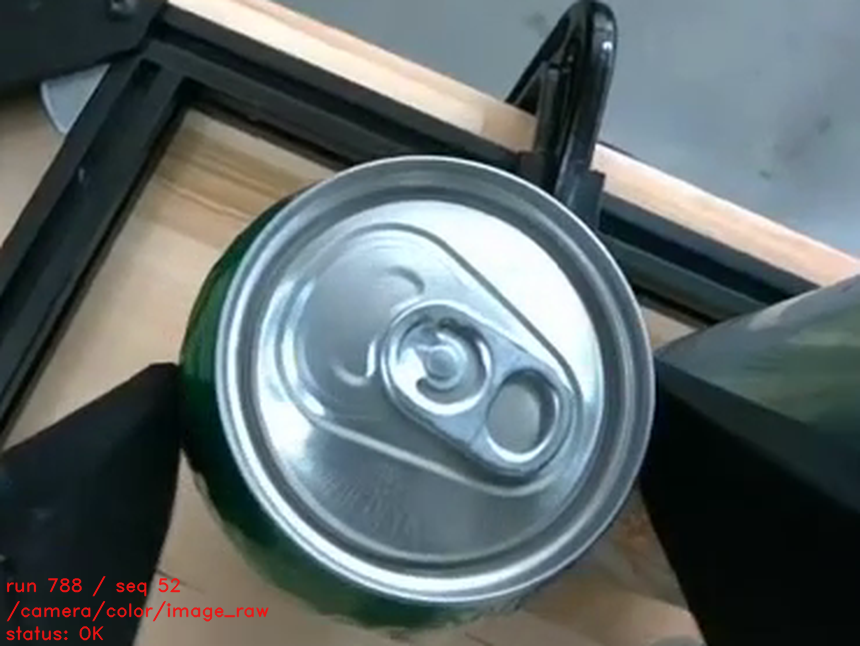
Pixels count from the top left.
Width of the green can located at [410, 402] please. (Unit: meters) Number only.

0.061

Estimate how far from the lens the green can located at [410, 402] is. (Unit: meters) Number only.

0.093

